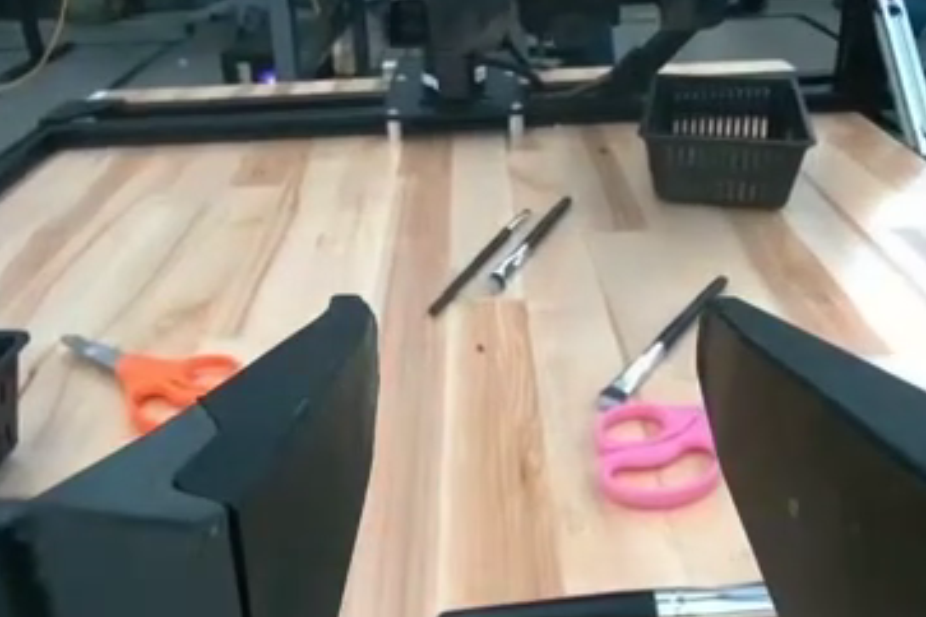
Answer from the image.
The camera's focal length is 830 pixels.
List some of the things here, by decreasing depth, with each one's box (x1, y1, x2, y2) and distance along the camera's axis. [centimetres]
- black plastic basket: [640, 74, 814, 209]; 54.7 cm
- black pen: [597, 275, 727, 410]; 40.3 cm
- orange scissors: [61, 334, 240, 436]; 40.0 cm
- pink scissors: [594, 403, 719, 510]; 36.0 cm

